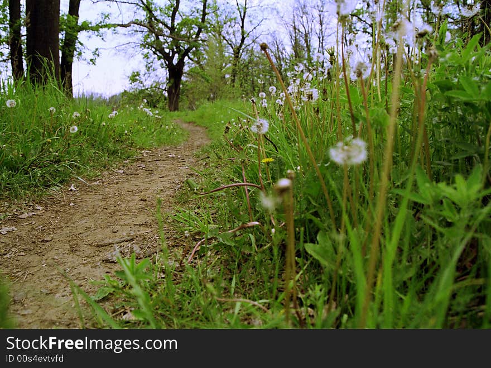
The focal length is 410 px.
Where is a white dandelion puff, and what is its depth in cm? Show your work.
Location: (349, 152)
Opposite edges: (330, 155), (366, 149)
Size in the image = √((366 - 330)² + (155 - 149)²) = 36 px
True size ≈ 4.0 cm
Distance = focal length · true size / size in the image = 410 · 4.0 / 36 = 45.6 cm
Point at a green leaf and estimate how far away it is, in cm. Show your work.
Location: (413, 196)
Opposite edges: (392, 189), (431, 202)
Size in the image = √((431 - 392)² + (202 - 189)²) = 41 px
True size ≈ 4.9 cm
Distance = focal length · true size / size in the image = 410 · 4.9 / 41 = 49.0 cm
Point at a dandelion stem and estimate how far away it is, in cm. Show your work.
Location: (383, 184)
Opposite edges: (363, 327), (401, 34)
Size in the image = √((401 - 363)² + (327 - 34)²) = 295 px
True size ≈ 28.9 cm
Distance = focal length · true size / size in the image = 410 · 28.9 / 295 = 40.2 cm
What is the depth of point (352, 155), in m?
0.436
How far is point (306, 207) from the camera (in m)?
0.674
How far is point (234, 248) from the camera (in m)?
0.703
